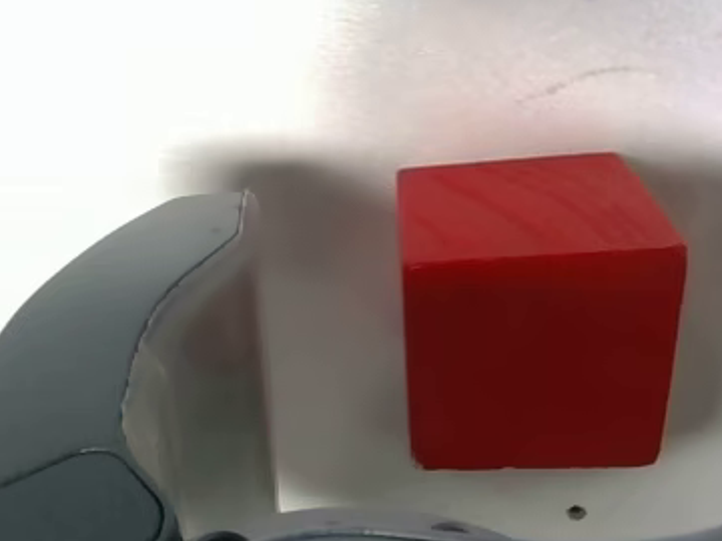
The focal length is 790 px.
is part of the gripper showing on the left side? yes, a grey finger is
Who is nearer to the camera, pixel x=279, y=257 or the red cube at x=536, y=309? I'd say the red cube at x=536, y=309.
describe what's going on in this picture a grey gripper finger curves in from the left, next to a shiny red cube on a pale surface. the upper left is washed out by bright light, and there are soft shadows around the cube and the finger.
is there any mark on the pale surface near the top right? yes, there's a faint, thin dark curved line like a scratch or smudge.
